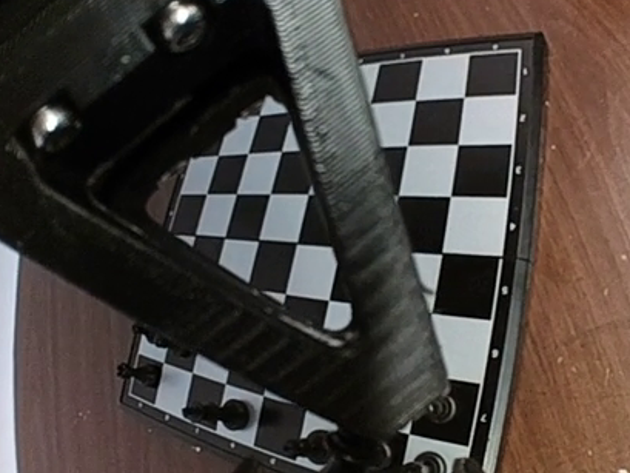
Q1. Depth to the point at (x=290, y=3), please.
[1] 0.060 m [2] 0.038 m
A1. [1]

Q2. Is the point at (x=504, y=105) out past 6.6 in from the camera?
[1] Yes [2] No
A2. [1]

